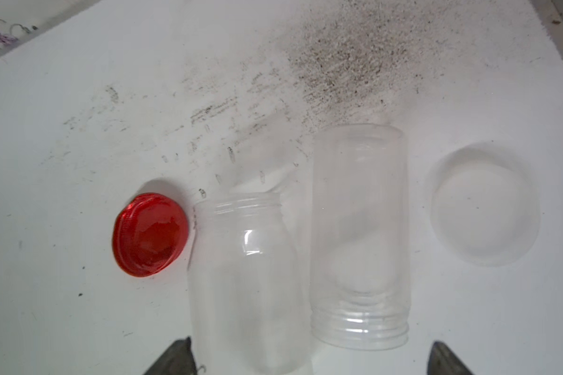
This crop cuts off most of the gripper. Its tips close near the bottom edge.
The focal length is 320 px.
[request] How far in front of the end effector tip, along its axis, is the red lid?
[reply] In the gripper's forward direction, the gap from the tips to the red lid measures 0.162 m.
[request] Which side would I find the red lid on relative to my fingers, left or right?
[reply] From the hand's current position, the red lid is to the left.
